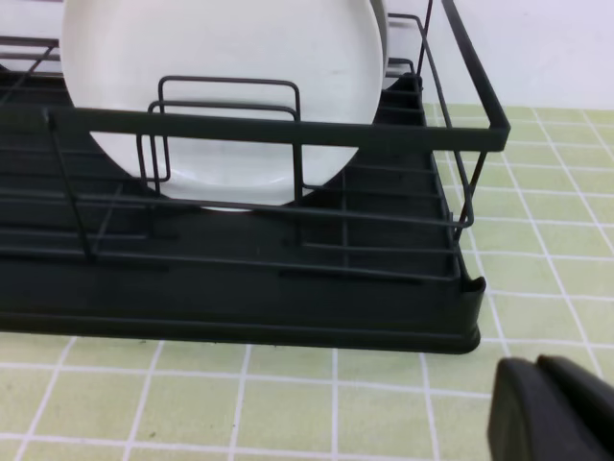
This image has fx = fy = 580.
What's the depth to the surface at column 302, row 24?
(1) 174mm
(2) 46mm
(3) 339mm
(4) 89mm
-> 3
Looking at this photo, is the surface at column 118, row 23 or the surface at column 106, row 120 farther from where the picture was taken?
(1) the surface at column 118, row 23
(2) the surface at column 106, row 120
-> 1
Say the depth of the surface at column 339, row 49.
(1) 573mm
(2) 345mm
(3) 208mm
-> 2
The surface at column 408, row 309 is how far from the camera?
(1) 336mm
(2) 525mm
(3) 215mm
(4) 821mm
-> 1
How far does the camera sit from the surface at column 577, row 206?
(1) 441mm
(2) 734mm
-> 1
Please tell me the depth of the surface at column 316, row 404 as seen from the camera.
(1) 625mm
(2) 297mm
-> 2
